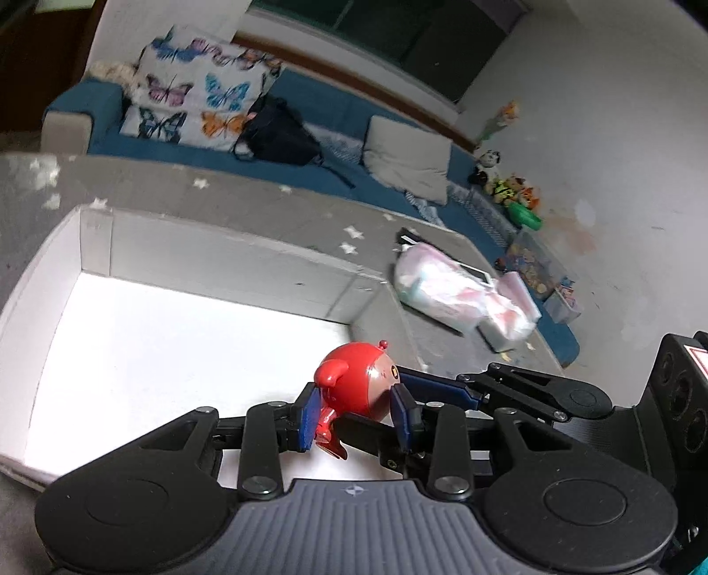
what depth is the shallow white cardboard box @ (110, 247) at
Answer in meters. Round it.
Relative to the camera, the shallow white cardboard box @ (110, 247) sits at a depth of 0.20 m.
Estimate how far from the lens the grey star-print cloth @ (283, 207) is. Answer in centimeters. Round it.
In camera coordinates, the grey star-print cloth @ (283, 207) has a depth of 44 cm.
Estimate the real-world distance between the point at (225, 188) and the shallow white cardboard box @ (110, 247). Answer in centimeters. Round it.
The point at (225, 188) and the shallow white cardboard box @ (110, 247) sit about 23 cm from each other.
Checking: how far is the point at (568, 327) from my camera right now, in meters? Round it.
The camera is separated from the point at (568, 327) by 1.77 m.
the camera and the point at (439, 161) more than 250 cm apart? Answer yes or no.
no
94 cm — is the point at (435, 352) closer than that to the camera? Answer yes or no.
yes
